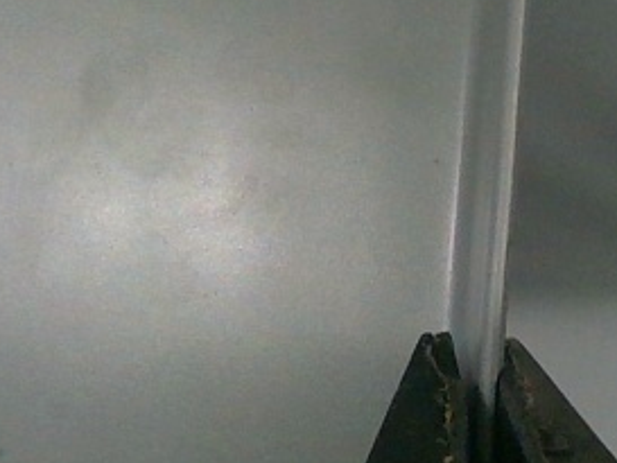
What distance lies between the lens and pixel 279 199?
0.119 m

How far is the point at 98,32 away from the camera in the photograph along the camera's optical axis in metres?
0.134

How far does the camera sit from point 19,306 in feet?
0.423

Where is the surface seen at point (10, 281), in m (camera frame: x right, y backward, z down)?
(-0.041, -0.130, 0.007)

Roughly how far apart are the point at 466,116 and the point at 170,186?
0.041m

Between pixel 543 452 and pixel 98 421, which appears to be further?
pixel 98 421

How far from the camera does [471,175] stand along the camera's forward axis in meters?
0.108

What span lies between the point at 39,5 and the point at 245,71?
1.47 inches

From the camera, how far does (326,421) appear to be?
111 mm

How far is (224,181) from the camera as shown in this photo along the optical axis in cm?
12.2

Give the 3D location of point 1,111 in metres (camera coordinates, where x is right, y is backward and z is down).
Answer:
(-0.045, -0.137, -0.018)

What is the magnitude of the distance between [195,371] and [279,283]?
0.050 feet

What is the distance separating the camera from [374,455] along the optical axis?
8.0cm

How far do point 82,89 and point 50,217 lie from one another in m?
0.019

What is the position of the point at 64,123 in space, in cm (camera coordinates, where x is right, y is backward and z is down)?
(-3.5, -13.3, -1.6)

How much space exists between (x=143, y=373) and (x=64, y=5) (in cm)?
5.7

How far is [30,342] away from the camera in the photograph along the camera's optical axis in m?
0.127

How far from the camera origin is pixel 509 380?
87mm

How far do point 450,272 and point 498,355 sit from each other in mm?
19

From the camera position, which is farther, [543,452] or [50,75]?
[50,75]
